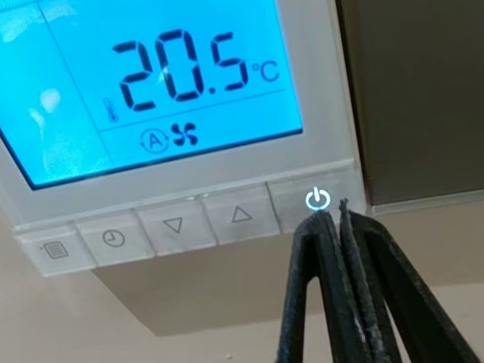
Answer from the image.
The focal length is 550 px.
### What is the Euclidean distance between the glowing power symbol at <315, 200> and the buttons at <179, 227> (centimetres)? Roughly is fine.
3 centimetres

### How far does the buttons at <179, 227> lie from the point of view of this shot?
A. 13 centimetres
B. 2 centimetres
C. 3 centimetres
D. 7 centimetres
A

